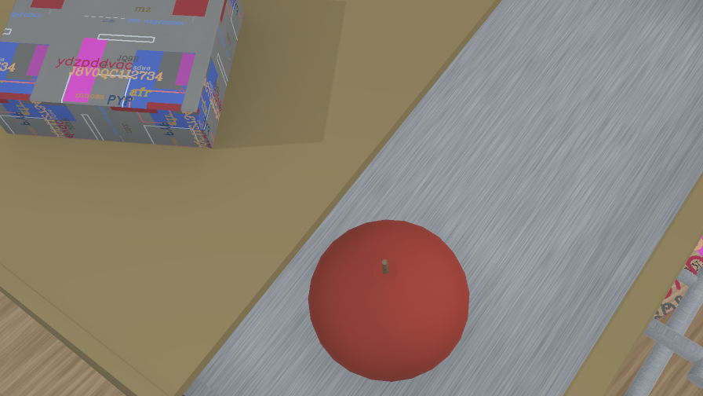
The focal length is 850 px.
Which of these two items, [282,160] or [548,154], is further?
[548,154]

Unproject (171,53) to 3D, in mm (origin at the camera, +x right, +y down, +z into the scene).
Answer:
(-70, -56, 330)

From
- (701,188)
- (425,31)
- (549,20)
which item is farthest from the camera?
(549,20)

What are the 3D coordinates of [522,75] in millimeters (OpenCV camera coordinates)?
(101, -72, 500)

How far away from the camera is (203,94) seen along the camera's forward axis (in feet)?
1.063

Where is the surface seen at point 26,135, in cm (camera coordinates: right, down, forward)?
(-13.5, -2.6, 35.1)

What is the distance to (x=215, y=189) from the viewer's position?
33.3cm

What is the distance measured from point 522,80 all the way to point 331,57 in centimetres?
17.8

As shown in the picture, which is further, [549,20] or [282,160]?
[549,20]

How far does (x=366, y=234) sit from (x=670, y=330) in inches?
5.41

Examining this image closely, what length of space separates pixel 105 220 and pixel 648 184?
289mm

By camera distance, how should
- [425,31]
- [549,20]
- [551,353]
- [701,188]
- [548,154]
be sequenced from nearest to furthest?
[701,188]
[425,31]
[551,353]
[548,154]
[549,20]

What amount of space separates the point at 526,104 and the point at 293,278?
168 millimetres

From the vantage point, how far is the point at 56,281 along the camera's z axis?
0.319 metres

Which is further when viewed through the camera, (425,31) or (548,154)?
(548,154)

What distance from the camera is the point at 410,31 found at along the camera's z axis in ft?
1.186

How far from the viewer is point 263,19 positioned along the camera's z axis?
0.370 meters

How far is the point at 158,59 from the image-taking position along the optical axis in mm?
329

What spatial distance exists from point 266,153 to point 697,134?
0.867ft

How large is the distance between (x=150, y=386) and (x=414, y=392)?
161 millimetres

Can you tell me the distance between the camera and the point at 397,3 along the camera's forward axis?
36.9cm

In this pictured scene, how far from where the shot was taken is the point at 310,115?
13.60 inches

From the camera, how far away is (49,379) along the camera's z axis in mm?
720
